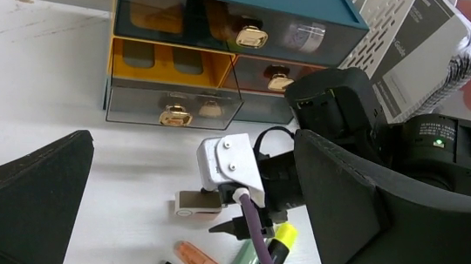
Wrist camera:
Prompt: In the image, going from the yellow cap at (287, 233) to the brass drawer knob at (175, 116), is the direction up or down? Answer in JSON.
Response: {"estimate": "up"}

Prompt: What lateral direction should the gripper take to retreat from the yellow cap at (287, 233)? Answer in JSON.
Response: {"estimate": "left"}

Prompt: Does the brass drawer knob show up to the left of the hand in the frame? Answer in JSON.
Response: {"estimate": true}

